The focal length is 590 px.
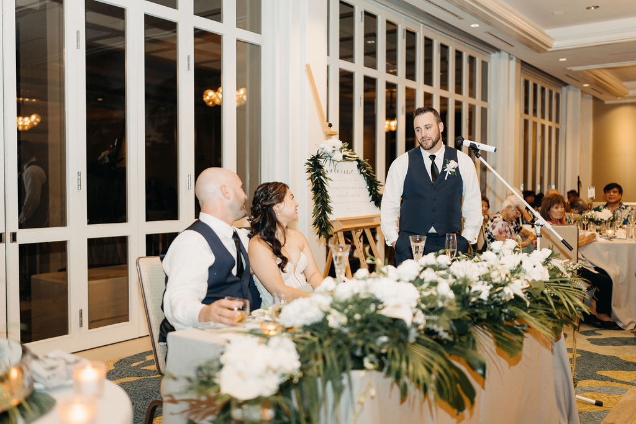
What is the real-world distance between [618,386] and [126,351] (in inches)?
138

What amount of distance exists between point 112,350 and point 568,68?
31.4 feet

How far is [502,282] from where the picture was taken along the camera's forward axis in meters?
2.05

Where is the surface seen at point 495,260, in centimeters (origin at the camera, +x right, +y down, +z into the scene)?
(68, 19, 225)

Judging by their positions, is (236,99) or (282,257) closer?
(282,257)

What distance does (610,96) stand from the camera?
1391cm

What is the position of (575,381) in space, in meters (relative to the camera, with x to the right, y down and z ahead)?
(1.66, 1.10, 3.79)

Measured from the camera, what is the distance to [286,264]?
3225mm

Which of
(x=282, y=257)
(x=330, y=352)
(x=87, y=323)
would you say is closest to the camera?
(x=330, y=352)

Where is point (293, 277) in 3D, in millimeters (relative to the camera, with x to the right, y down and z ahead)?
(-137, 368, 3285)

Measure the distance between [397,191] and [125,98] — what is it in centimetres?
227

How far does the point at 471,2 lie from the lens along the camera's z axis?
276 inches

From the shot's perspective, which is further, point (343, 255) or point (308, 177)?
point (308, 177)

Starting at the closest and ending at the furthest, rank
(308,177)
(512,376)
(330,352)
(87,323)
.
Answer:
1. (330,352)
2. (512,376)
3. (87,323)
4. (308,177)

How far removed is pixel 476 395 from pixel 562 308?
56cm

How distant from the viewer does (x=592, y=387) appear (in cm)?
383

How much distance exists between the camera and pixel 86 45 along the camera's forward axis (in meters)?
4.36

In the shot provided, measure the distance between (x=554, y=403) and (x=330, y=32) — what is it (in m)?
4.79

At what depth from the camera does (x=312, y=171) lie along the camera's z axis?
16.5 feet

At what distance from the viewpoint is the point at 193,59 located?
16.6ft

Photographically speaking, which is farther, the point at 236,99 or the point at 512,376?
the point at 236,99

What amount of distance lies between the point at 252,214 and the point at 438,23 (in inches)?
228

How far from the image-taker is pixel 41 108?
4113 mm
